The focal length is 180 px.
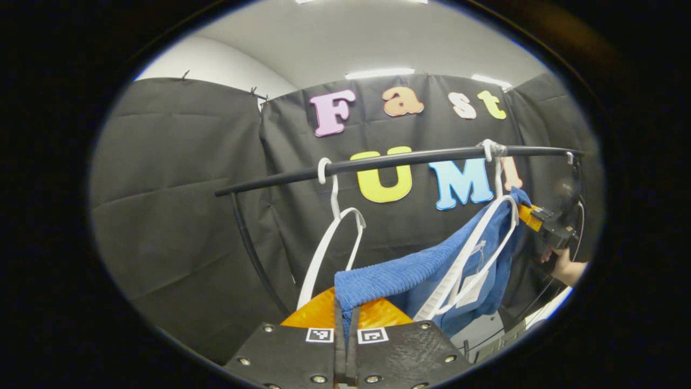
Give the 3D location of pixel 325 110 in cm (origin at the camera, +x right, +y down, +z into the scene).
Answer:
(-11.7, -58.1, 90.0)

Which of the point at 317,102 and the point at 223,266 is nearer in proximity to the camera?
the point at 223,266

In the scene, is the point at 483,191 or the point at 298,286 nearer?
the point at 483,191

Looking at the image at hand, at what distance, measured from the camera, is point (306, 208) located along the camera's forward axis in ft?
2.965

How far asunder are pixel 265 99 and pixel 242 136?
474mm

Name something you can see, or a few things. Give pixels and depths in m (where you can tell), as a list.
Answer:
- blue ribbed garment (410, 269)
- black rail (410, 158): 0.207 m
- white hanger (475, 254)

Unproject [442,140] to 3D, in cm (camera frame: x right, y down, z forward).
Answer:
(52.8, -34.5, 78.1)

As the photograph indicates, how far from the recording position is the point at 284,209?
3.003ft

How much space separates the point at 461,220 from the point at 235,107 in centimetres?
153.2

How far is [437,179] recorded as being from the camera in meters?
0.804

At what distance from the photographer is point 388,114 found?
2.855 ft

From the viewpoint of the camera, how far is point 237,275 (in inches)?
23.96

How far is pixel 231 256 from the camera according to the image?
24.27 inches

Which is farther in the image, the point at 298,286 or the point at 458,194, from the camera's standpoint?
the point at 298,286

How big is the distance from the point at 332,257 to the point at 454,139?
98.9cm

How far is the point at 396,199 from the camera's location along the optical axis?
86.2cm

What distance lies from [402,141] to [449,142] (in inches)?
10.60

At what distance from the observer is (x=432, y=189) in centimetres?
81.4
